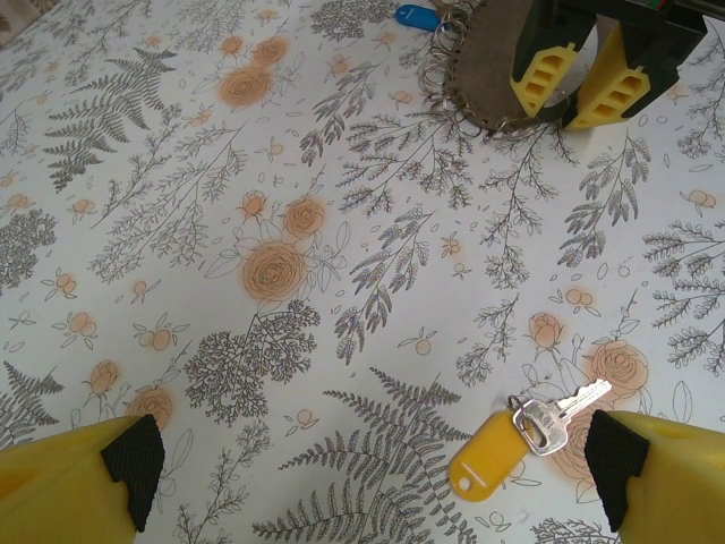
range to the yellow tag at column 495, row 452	8 inches
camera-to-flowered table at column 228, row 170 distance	12 inches
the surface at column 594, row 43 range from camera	13 inches
